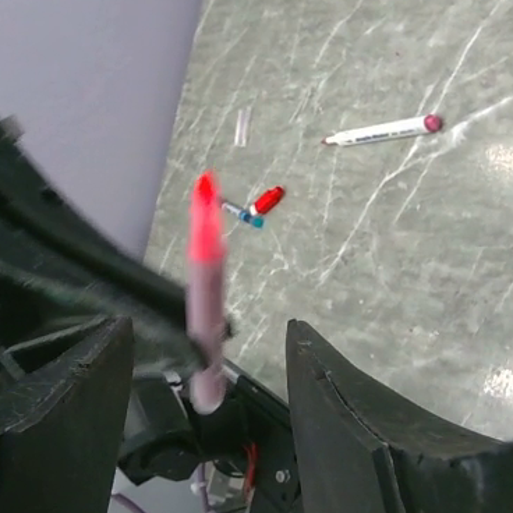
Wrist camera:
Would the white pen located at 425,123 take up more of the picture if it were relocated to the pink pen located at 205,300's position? Yes.
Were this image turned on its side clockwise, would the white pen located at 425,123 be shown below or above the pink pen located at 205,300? Below.
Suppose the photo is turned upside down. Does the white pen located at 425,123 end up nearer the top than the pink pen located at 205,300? No.
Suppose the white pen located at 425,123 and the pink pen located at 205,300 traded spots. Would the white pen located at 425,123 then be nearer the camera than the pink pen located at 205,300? Yes.
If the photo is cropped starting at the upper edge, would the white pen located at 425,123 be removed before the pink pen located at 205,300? Yes.
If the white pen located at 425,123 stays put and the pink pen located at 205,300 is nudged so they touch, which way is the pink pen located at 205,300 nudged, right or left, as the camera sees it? Right.
